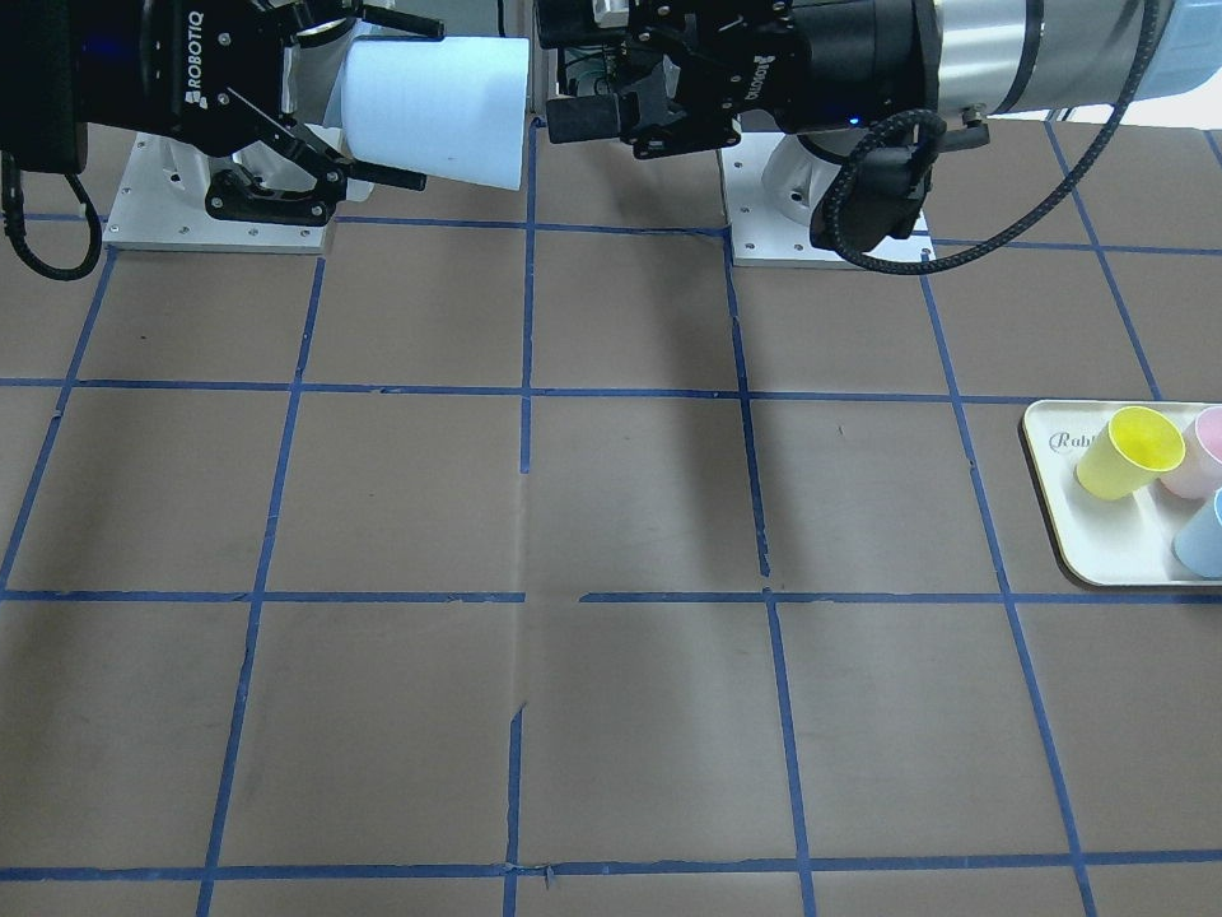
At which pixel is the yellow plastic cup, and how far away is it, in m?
(1136, 445), 0.920 m
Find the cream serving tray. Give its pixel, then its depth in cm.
(1129, 540), 90.7 cm
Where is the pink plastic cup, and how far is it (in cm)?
(1221, 445), 91.9 cm
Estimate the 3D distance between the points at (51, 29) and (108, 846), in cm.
64.8
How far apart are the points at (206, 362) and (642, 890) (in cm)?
69.5
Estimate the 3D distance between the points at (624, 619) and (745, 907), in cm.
26.3
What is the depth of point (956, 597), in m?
0.870
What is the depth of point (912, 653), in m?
0.840
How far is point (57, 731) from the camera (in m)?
0.770
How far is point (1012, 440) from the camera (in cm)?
96.1
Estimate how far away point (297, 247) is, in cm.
105.1
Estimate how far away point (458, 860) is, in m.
0.735
